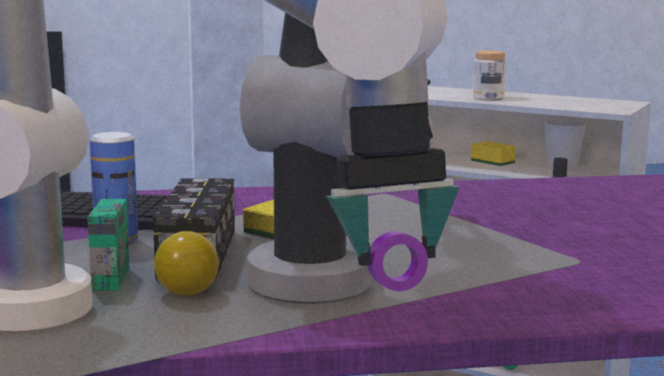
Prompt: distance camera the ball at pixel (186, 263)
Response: 99.4 cm

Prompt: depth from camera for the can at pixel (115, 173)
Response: 117.6 cm

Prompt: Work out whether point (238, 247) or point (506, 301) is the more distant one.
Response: Point (238, 247)

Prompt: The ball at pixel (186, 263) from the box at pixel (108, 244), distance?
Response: 9.7 cm

